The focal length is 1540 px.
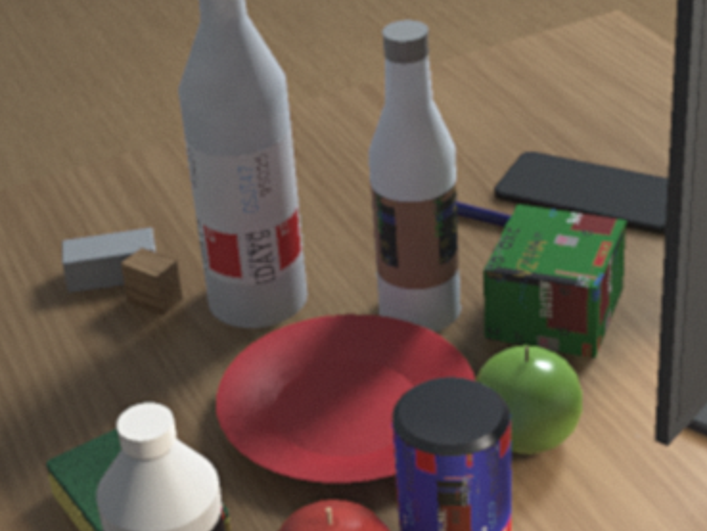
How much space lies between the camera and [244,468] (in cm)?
102.8

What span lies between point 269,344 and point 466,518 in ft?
0.900

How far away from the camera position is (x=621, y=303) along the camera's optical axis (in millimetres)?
1151

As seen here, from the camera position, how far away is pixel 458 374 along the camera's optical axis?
1.071 metres

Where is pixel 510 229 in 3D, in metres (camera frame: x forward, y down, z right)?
(1.130, -0.027, 0.113)

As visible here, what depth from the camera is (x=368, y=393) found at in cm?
107.7

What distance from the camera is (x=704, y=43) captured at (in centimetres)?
69.8

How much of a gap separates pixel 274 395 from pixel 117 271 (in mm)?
197

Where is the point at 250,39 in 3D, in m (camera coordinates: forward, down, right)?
(1.045, -0.154, -0.070)

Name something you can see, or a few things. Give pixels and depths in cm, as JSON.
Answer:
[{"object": "block", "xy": [102, 257], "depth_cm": 119.2}, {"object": "box", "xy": [554, 280], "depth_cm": 107.5}, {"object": "bottle", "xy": [414, 190], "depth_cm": 106.4}]

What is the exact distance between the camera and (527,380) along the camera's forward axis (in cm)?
98.9

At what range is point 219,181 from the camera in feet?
3.549

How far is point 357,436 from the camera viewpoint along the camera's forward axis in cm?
104.2

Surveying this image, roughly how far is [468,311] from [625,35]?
0.460 metres
